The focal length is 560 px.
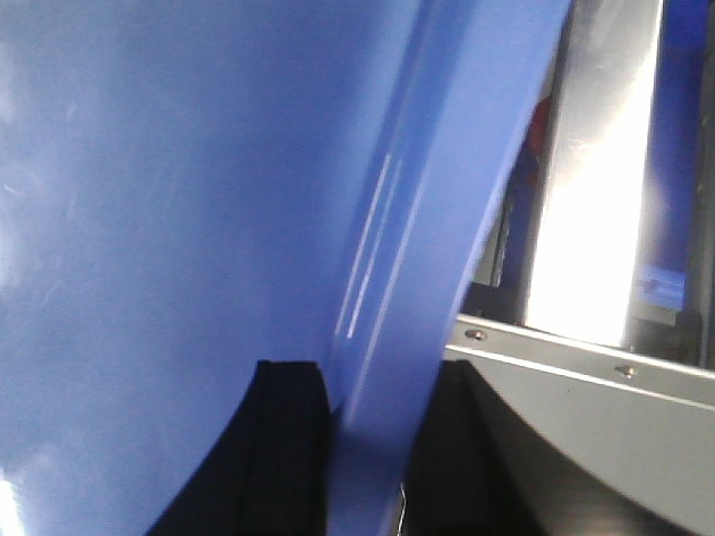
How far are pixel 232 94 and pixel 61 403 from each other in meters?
0.10

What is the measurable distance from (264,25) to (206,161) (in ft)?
0.13

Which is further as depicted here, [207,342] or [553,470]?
[207,342]

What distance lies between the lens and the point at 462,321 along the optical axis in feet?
0.74

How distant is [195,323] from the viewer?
0.16m

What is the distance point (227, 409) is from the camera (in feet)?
0.54

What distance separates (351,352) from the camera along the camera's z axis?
101mm

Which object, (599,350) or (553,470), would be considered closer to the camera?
(553,470)

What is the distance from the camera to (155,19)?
0.15m

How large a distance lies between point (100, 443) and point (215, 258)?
0.07 metres

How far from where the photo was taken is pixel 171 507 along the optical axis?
0.07 meters

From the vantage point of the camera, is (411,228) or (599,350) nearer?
(411,228)

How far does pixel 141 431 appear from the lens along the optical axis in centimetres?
16.7

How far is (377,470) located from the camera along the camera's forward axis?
9.4 cm

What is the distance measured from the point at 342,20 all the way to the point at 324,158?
0.04 metres

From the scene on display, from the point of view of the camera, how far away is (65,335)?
0.529 feet

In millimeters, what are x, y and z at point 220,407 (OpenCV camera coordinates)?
(-40, 40, 164)

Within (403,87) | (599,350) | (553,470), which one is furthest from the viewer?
(599,350)

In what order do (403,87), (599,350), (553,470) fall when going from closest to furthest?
(553,470) < (403,87) < (599,350)

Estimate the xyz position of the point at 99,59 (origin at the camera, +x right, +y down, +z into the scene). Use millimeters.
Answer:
(-68, -55, 147)

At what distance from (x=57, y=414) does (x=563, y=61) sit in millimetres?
215

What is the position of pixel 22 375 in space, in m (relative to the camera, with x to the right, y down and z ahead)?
(-0.097, 0.031, 0.164)

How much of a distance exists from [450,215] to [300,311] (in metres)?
0.08
